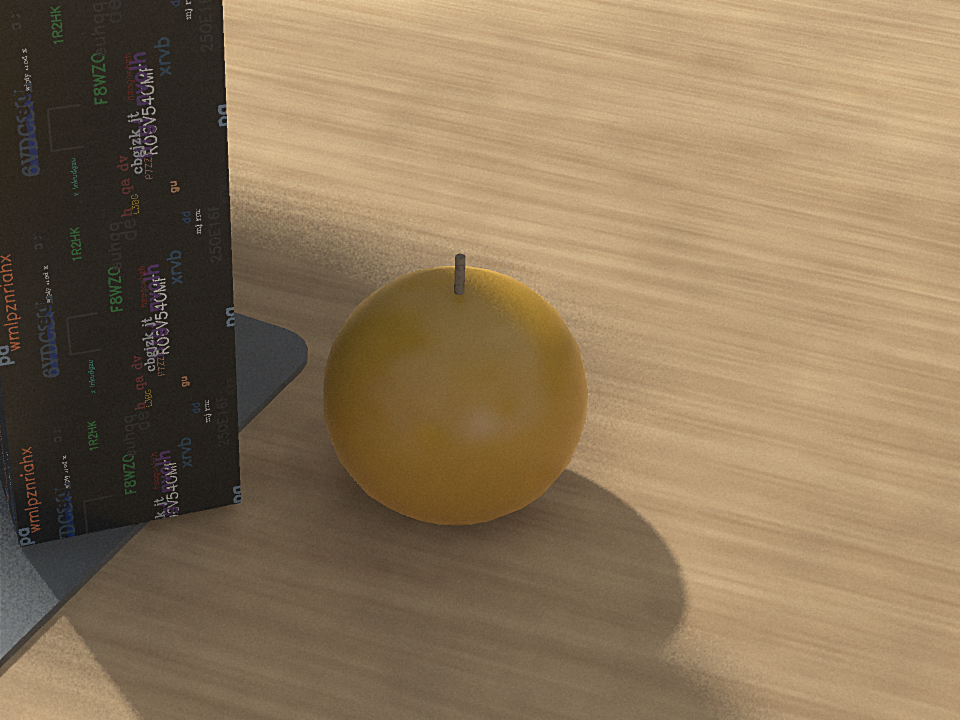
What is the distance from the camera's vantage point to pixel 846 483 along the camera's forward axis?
53.4cm

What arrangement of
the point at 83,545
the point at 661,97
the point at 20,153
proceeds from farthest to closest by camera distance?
1. the point at 661,97
2. the point at 83,545
3. the point at 20,153

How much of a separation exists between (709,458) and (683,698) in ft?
0.302

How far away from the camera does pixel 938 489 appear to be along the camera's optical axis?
0.534 m

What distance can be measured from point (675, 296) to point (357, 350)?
148mm

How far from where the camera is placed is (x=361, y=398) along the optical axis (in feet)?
1.586

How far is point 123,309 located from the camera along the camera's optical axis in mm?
469

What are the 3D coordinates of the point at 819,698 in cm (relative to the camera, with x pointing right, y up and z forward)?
(7.8, -7.8, 46.8)

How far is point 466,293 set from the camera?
490 millimetres

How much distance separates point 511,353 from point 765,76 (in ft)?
0.928

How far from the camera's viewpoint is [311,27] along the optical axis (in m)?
0.747

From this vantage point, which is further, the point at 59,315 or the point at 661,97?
the point at 661,97

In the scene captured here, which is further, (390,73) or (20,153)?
(390,73)

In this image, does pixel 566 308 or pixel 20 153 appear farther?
pixel 566 308

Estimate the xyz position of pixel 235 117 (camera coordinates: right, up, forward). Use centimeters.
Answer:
(-8.2, 8.2, 68.7)

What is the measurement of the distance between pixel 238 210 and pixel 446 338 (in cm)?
17.6

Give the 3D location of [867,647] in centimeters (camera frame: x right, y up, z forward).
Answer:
(9.2, -6.8, 48.2)

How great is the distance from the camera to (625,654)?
0.477 meters

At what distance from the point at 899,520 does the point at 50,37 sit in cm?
24.5

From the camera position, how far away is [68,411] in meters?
0.479

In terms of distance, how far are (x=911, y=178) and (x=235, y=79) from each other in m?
0.234

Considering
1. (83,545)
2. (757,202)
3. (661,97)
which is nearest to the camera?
(83,545)

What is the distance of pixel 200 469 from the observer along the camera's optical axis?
1.649 feet
